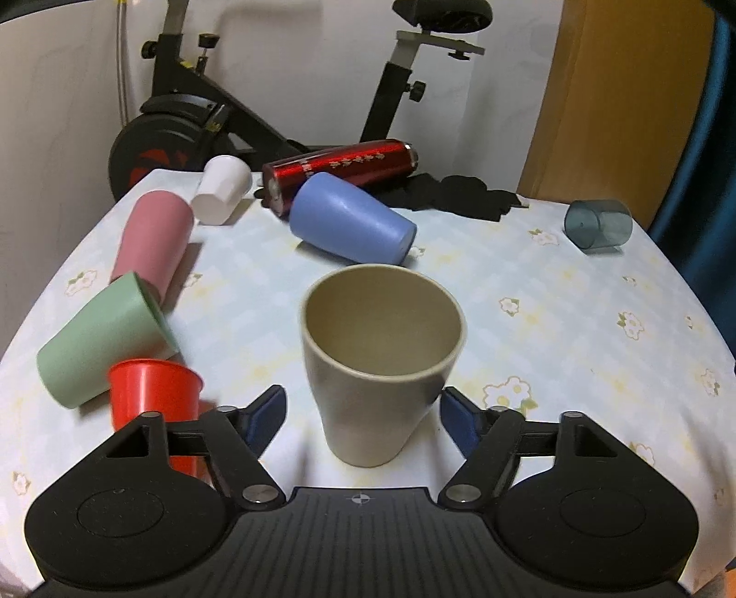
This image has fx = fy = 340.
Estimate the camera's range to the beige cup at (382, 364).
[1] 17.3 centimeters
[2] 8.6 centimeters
1
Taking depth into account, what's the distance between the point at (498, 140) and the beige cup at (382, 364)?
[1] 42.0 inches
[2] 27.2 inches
2
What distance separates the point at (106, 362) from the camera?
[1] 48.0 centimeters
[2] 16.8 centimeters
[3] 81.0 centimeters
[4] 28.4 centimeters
2
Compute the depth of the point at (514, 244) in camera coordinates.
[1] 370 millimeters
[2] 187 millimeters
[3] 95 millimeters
1
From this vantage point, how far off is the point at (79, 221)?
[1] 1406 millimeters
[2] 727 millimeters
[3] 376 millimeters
2
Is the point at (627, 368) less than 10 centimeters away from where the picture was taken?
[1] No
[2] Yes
1
